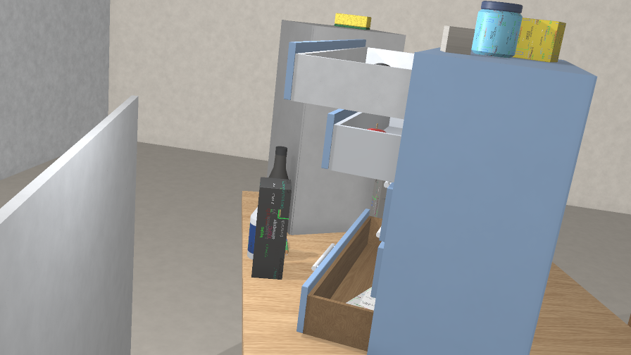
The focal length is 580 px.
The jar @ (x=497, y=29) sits 104.7 centimetres from the camera.
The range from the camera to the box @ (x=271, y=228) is 125.3 centimetres.
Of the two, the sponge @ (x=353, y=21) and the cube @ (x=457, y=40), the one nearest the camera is the cube.
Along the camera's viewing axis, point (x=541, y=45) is 109.4 centimetres out.
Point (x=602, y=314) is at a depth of 130.6 centimetres.
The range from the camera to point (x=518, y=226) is 89.2 centimetres.
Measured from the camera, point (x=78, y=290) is 118.8 centimetres away.
